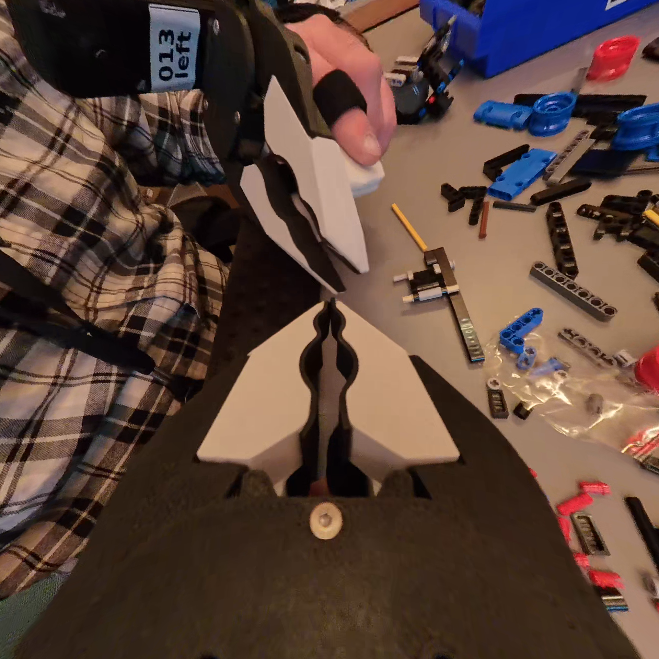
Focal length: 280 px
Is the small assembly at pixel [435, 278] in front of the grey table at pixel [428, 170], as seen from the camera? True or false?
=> True.
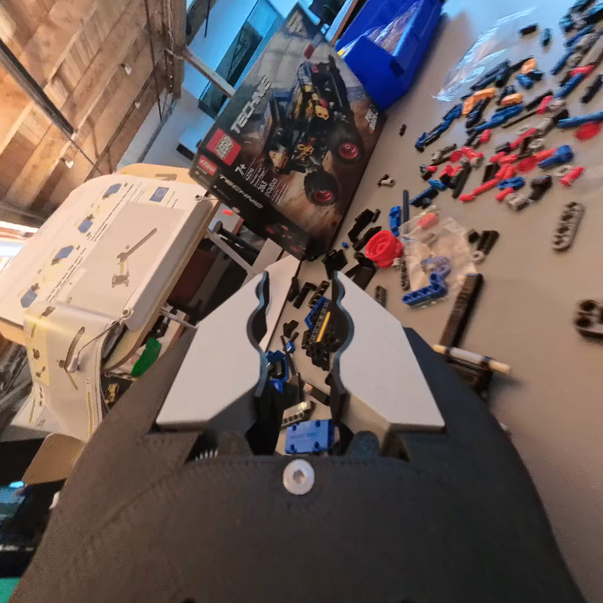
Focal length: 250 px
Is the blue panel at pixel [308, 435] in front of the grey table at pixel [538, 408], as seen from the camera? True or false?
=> False.
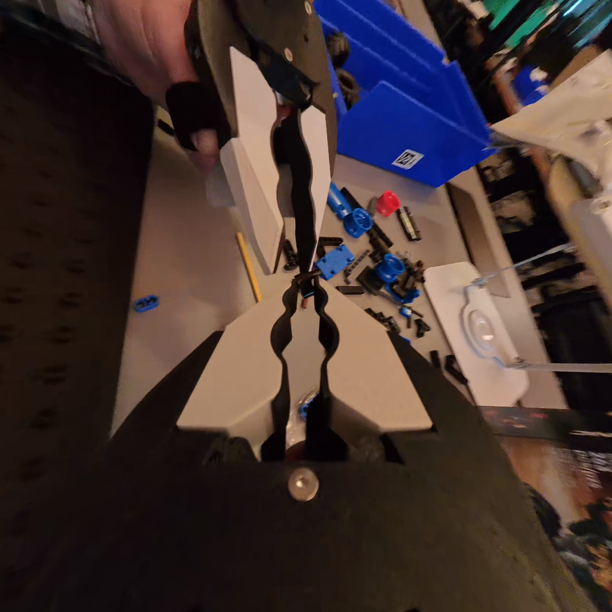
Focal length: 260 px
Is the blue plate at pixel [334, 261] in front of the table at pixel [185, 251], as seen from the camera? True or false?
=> False.
